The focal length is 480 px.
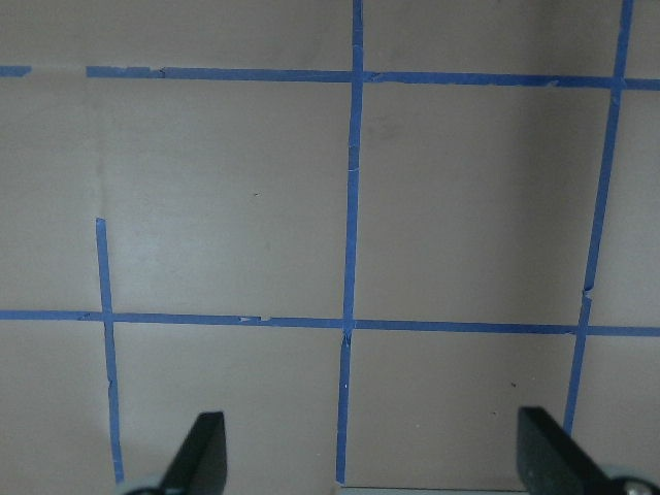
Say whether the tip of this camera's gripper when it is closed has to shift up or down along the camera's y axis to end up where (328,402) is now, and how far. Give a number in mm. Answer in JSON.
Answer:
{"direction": "down", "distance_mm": 108}

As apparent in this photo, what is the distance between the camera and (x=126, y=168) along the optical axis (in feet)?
1.51

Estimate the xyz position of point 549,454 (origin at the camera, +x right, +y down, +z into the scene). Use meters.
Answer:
(0.056, 0.053, 0.123)

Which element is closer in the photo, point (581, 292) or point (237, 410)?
point (581, 292)

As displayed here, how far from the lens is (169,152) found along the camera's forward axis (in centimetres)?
45.7

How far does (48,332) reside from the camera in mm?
498

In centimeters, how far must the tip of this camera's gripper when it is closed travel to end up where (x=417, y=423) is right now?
38.6

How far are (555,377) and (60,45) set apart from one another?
1.914 ft

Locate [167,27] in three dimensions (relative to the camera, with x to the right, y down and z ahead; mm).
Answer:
(-149, -199, 433)

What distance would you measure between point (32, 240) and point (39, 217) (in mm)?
26

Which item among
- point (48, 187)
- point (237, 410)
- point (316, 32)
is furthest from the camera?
point (237, 410)

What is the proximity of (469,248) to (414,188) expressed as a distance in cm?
8.2

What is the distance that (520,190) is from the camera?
0.46 metres

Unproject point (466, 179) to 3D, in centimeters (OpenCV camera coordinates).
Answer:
(12.9, -6.5, 45.9)

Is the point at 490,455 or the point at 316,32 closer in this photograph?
the point at 316,32

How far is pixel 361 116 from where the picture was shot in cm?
44.7

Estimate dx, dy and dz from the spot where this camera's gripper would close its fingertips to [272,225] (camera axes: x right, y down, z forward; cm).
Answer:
(-7.0, -7.9, 31.1)

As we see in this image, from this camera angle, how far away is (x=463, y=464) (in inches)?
20.66

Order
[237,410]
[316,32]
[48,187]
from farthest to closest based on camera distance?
[237,410] → [48,187] → [316,32]

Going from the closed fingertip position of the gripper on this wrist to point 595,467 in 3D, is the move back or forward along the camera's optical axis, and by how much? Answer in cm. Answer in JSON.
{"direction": "back", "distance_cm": 4.8}

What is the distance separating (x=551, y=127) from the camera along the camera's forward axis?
447 millimetres

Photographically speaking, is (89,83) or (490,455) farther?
(490,455)

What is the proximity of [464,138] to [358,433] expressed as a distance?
325 millimetres

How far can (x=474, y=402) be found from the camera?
0.51 m

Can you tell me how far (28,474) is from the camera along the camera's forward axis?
1.757 ft

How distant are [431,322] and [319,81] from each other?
0.853 ft

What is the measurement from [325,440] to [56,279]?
0.33 meters
